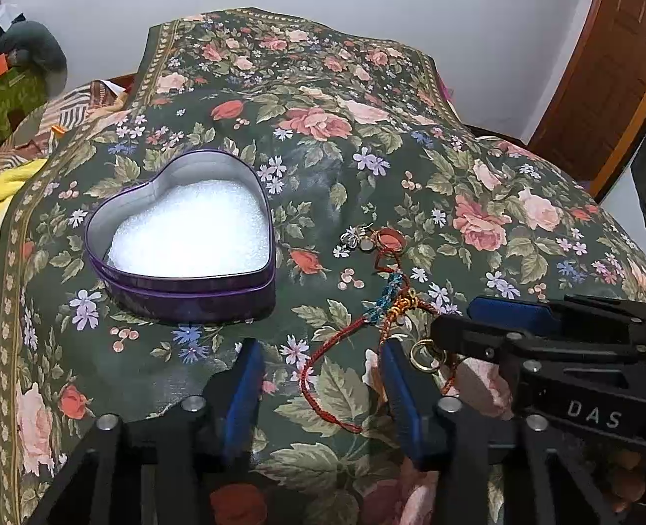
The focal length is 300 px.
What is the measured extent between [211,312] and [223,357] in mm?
20

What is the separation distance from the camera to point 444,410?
69 mm

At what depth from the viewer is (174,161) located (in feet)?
0.496

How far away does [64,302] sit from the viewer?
11.4 cm

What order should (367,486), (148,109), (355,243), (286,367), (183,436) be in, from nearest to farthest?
(183,436) < (367,486) < (286,367) < (355,243) < (148,109)

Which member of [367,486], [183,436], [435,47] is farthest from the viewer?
[435,47]

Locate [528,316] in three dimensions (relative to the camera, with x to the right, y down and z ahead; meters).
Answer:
(0.110, 0.028, 0.134)

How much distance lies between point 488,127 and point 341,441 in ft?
7.240

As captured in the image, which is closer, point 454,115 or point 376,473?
point 376,473

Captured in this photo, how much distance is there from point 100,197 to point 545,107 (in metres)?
2.366

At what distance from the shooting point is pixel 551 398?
0.065 meters

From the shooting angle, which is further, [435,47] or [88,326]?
[435,47]

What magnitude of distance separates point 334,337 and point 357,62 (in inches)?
24.93

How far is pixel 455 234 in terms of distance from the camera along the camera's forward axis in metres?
0.213

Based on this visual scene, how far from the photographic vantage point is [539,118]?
5.114 ft

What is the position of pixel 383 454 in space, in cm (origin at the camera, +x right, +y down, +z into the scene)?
(2.5, 8.0, 10.8)

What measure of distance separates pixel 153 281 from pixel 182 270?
16 millimetres

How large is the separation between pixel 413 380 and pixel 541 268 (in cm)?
17.0

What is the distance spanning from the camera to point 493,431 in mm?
62

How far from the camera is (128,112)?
0.703 ft

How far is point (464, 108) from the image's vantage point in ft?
5.180

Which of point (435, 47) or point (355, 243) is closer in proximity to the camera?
point (355, 243)

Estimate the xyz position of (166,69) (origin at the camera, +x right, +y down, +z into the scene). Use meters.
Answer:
(-0.264, -0.329, 0.387)
